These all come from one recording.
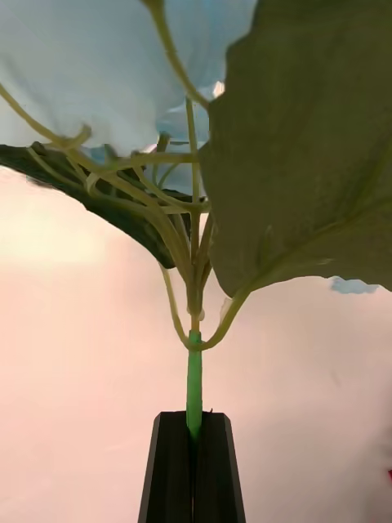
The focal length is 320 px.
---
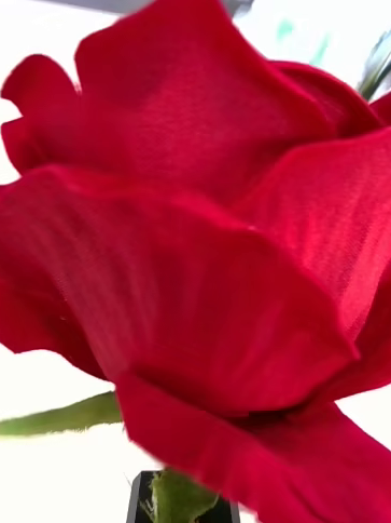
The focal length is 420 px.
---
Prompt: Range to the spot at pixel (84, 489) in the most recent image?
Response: 28.8 centimetres

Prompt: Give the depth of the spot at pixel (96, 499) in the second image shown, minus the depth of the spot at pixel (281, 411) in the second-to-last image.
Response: 6.6 centimetres

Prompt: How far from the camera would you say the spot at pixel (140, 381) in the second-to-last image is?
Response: 22.6 centimetres

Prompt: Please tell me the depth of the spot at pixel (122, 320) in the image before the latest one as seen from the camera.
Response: 23.3 centimetres

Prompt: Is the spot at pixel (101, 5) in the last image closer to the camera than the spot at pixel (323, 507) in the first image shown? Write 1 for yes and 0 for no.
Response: 0

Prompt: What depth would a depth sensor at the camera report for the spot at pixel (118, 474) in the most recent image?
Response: 30.6 centimetres

